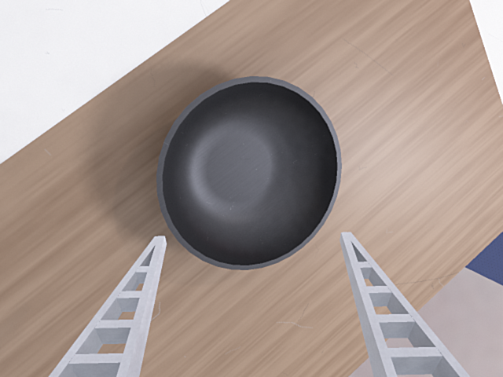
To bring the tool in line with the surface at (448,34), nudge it right.
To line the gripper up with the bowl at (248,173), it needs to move 1 millimeter left.
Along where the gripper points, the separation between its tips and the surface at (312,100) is 103 millimeters.
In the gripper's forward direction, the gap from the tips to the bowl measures 102 millimeters.
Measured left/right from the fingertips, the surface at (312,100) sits 35 millimeters right.
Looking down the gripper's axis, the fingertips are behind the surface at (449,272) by 124 millimeters.
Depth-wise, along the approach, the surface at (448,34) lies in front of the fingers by 191 millimeters.
